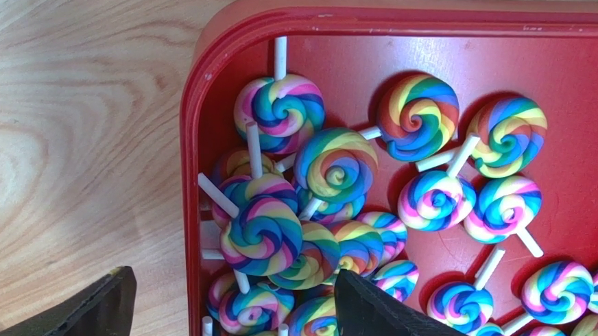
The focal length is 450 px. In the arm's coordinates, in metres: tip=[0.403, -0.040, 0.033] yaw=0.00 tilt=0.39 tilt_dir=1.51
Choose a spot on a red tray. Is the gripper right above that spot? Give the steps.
Red tray: pixel (574, 54)
Where the gripper would land: (235, 274)
Offset right in the picture: about 0.105 m
Offset up in the picture: about 0.071 m
Picture right, in the arm's axes = (cos(yaw), sin(yaw)) = (cos(0.00), sin(0.00)) = (1.000, 0.000)
Picture up, in the arm's axes = (-sin(yaw), cos(yaw)) = (0.000, 1.000)
Move = offset right * picture right + offset up * picture up = 0.105 * (1.000, 0.000) + 0.071 * (0.000, 1.000) = (0.105, 0.071) m
Target = tip + move = (0.403, -0.040) + (0.105, 0.071) = (0.508, 0.031) m
Length of the move = sqrt(0.105^2 + 0.071^2) = 0.127 m
Lined up (within 0.02 m)? 0.127 >= 0.02, so no
